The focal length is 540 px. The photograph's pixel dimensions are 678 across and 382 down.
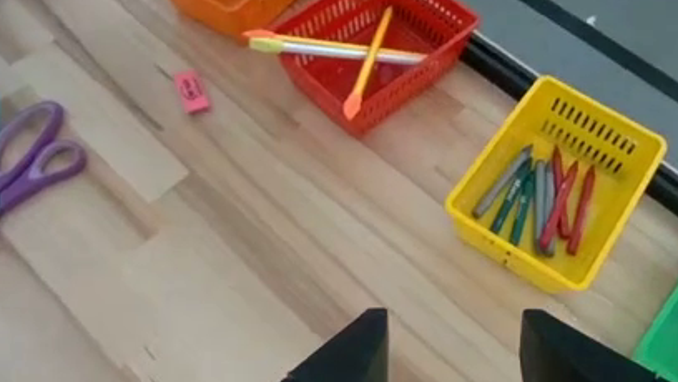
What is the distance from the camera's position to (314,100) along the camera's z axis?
485 mm

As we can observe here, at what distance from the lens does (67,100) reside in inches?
20.36

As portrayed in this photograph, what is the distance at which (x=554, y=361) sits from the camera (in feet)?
0.268

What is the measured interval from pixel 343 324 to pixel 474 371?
101mm

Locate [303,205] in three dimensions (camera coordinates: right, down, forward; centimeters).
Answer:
(-2.8, 1.2, 44.8)

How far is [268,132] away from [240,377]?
8.30 inches

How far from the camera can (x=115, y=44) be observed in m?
0.548

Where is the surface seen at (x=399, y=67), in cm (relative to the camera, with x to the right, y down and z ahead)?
(5.7, -11.2, 50.1)

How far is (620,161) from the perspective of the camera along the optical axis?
1.390 ft

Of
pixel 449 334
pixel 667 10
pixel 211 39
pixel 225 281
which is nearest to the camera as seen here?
pixel 449 334

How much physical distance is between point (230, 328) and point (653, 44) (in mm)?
1717

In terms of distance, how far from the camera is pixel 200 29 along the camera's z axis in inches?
21.77

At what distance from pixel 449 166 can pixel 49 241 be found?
32.4 centimetres

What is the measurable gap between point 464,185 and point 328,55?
166 millimetres

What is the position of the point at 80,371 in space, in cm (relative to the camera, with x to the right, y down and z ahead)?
(-17.9, 12.7, 39.2)

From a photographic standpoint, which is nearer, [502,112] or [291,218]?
[291,218]

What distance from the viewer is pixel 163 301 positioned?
0.414 meters

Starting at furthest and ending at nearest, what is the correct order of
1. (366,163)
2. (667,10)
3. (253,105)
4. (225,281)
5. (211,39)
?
1. (667,10)
2. (211,39)
3. (253,105)
4. (366,163)
5. (225,281)

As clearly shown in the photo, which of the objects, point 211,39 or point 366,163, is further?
point 211,39

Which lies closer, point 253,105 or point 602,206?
point 602,206

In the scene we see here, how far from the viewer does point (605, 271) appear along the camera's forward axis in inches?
15.75

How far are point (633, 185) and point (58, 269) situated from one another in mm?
442

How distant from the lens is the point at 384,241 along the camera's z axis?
427 mm
